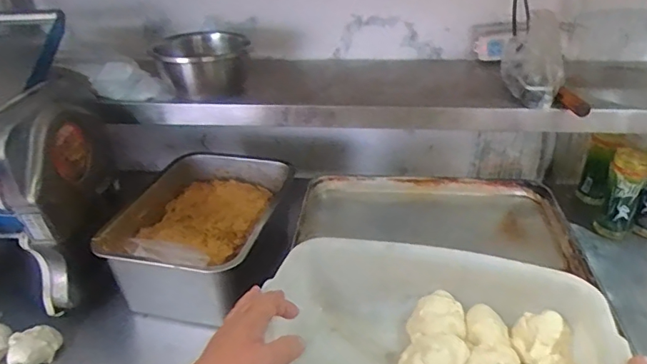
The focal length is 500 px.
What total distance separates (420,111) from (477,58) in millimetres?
267

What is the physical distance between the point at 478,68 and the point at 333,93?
1.121 ft

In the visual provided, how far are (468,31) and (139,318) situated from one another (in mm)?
867

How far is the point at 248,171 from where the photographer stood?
1061 millimetres

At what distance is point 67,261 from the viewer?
2.608ft

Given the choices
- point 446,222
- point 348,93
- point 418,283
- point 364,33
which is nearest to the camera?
point 418,283

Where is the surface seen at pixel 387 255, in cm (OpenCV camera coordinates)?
(7.8, 9.0, 61.3)

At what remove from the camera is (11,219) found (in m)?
0.824

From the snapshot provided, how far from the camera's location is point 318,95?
37.48 inches

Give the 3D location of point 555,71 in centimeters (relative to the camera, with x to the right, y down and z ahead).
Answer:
(38.6, -18.3, 83.4)

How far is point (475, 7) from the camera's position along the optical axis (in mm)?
1055

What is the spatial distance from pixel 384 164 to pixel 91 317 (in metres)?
0.749

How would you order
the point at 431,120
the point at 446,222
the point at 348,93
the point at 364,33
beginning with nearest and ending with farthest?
the point at 446,222, the point at 431,120, the point at 348,93, the point at 364,33

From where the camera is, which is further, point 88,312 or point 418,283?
point 88,312

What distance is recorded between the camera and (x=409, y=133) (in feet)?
4.026

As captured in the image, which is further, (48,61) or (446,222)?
(48,61)

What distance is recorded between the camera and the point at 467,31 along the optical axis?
42.56 inches

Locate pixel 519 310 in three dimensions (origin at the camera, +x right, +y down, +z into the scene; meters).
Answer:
(0.229, 0.150, 0.587)

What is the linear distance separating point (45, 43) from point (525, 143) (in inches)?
41.85

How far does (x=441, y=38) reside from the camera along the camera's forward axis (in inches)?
42.89

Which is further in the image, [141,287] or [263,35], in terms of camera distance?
[263,35]

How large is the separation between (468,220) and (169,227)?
536mm

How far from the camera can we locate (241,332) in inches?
16.89
